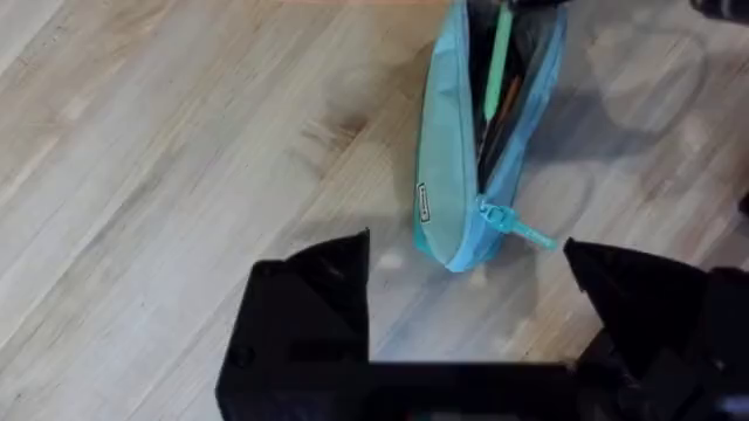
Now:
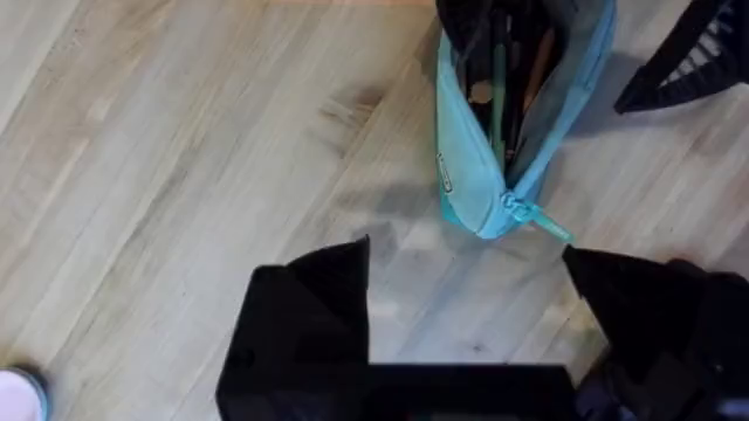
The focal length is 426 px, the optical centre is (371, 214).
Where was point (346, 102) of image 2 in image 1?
[330, 125]
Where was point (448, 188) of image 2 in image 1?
[425, 218]
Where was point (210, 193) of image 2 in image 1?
[182, 203]
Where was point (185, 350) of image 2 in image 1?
[137, 364]
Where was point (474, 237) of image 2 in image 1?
[442, 270]
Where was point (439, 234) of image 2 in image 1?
[408, 265]
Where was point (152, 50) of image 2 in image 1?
[138, 55]
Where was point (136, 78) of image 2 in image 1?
[117, 81]
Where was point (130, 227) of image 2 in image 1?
[92, 231]
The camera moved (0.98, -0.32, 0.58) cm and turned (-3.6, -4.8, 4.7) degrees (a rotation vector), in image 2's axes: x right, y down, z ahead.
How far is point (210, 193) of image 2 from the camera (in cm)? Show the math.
In image 1: (182, 203)
Lens distortion: small
With the camera's turn undone = (182, 203) rotated by (3.6, 4.8, -4.7) degrees = (222, 191)
Parallax in x = 222 - 210 = 12 px
Pixels from centre = 222 - 371 = -149 px
Depth = (focal length · move right - pixels from centre · move ahead) / parallax = (426 · 0.98 - (-149) · 0.58) / 12 = (417.48 - (-86.42)) / 12 = 503.9 / 12 = 42.0 cm
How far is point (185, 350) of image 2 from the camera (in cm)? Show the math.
In image 1: (137, 364)
Lens distortion: small
With the camera's turn undone = (137, 364) rotated by (3.6, 4.8, -4.7) degrees = (197, 345)
Parallax in x = 197 - 185 = 12 px
Pixels from centre = 197 - 371 = -174 px
Depth = (focal length · move right - pixels from centre · move ahead) / parallax = (426 · 0.98 - (-174) · 0.58) / 12 = (417.48 - (-100.92)) / 12 = 518.4 / 12 = 43.2 cm
